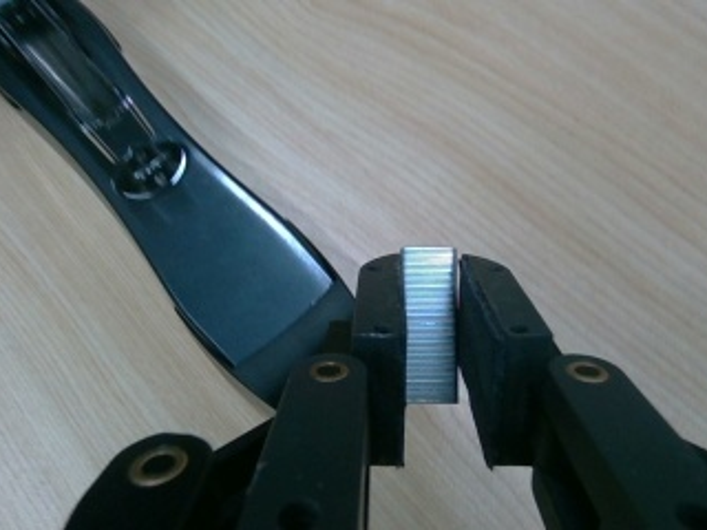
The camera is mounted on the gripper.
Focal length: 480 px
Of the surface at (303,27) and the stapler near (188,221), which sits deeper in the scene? The surface at (303,27) is more distant.
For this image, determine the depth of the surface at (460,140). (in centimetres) 20.0 cm, roughly.
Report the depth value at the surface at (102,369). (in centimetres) Approximately 17.7 cm.
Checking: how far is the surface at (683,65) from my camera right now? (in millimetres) Close to 206 mm.
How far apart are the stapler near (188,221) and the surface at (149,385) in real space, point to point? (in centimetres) Just about 5.9 cm.
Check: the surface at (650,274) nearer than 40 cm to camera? Yep.
